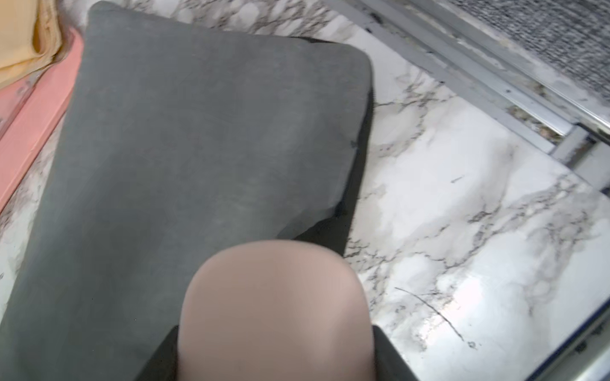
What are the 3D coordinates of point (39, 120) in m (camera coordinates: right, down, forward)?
(-0.312, -0.078, 0.310)

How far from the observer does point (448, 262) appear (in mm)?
231

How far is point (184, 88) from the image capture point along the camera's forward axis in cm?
23.9

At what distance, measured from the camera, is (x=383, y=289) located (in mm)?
237

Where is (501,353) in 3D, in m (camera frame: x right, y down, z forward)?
(0.140, 0.109, 0.220)

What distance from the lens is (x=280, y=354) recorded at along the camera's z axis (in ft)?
0.256

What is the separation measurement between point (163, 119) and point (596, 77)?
0.336 m

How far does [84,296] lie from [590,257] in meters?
0.403

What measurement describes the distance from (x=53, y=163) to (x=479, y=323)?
403 millimetres

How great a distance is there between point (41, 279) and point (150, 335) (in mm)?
131

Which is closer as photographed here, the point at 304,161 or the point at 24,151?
the point at 304,161

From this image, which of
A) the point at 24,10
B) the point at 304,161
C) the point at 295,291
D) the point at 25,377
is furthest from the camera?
the point at 24,10

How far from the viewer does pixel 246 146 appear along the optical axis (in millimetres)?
223

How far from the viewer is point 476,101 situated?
242 millimetres

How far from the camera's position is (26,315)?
10.11 inches

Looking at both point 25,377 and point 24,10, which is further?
point 24,10

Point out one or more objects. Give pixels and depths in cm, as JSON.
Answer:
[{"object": "pale pink mouse", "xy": [277, 335], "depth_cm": 7.9}]

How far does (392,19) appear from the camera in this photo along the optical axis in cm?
26.2
